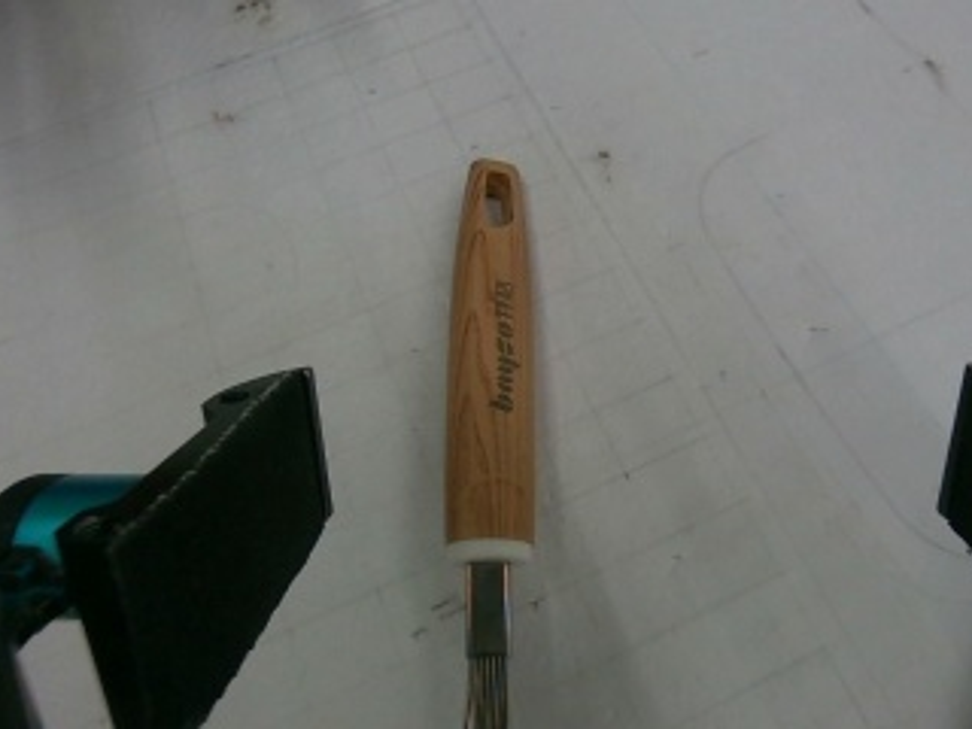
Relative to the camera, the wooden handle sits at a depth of 17.4 centimetres.
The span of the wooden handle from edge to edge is 2.1 centimetres.
